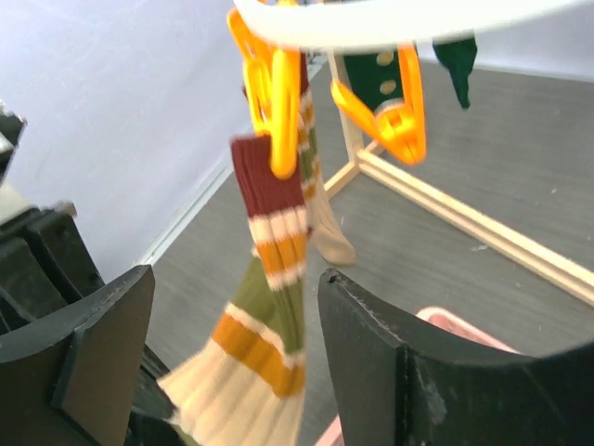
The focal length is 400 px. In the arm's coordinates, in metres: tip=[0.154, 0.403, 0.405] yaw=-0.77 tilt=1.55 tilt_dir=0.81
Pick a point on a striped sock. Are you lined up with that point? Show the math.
Striped sock: pixel (235, 389)
Going straight down, the gripper lands at: (276, 332)
Offset right in the image ≈ -0.029 m
Offset up in the image ≈ -0.018 m
Image right, in the arm's axes = (cos(yaw), sin(yaw)) = (cos(-0.77), sin(-0.77)) = (0.718, -0.696)
Image up, in the arm's axes = (-sin(yaw), cos(yaw)) = (0.696, 0.718)
Move = offset right · image right + offset up · image up = -0.029 · (0.718, -0.696) + (-0.018) · (0.696, 0.718) = (-0.033, 0.007) m
Target = tip + move = (0.154, 0.403) + (-0.033, 0.007) = (0.121, 0.410) m
Distance to move = √((-0.033)² + 0.007²) = 0.034 m
Lined up (within 0.02 m)? 0.034 ≥ 0.02, so no
